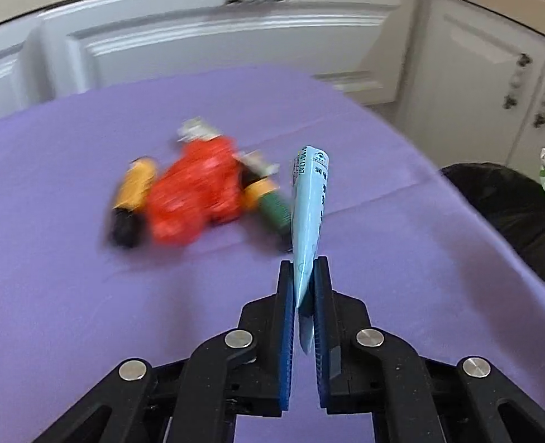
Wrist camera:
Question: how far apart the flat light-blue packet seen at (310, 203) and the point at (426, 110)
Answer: 30.1 in

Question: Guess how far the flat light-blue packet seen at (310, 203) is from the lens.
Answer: 5.1 in

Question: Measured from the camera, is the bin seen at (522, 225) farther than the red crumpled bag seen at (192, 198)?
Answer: yes

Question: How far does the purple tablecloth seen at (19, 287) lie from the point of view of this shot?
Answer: 7.2 in

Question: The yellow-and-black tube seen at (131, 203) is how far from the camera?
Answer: 8.5 in

